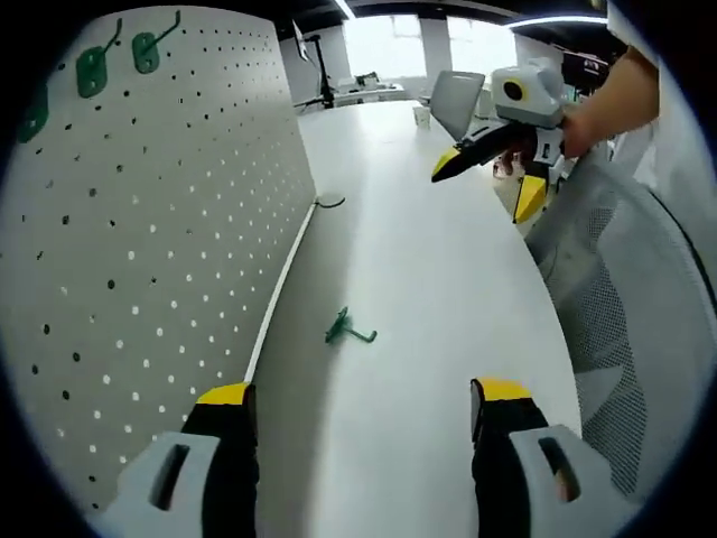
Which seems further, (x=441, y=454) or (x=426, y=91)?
(x=426, y=91)

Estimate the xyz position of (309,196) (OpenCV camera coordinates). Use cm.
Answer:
(-9.5, -14.2, 41.2)

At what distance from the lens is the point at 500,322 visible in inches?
8.90

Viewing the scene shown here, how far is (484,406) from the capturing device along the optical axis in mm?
76

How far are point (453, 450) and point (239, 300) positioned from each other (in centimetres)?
24.7

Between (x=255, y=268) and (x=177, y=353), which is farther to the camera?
(x=255, y=268)

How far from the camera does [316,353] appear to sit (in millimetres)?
237

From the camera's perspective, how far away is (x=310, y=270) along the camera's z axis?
32.1 cm

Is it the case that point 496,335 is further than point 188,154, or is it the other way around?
point 496,335

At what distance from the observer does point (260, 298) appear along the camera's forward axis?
25.8cm

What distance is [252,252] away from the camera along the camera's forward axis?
0.803 feet

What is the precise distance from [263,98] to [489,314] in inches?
15.18

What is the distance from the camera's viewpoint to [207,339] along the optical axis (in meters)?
0.17

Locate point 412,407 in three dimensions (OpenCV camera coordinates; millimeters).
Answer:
(46, 120, 186)

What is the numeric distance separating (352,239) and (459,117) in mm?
904

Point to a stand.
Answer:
[324, 80]

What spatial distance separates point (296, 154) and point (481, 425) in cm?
40.5

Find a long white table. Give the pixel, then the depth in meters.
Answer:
(426, 280), 0.281 meters

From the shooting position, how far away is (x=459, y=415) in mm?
172
